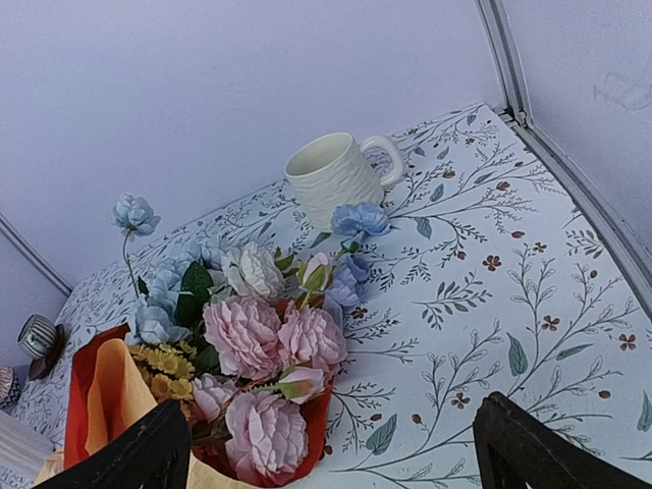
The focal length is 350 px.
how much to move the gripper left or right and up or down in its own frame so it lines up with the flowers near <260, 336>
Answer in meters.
left: 0.052; down: 0.087
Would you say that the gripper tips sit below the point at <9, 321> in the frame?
Yes.
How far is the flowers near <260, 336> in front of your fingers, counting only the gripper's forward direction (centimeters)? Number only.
14.0
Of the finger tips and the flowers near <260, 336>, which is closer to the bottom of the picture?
The finger tips.
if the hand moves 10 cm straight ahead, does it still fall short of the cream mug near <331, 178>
Yes.
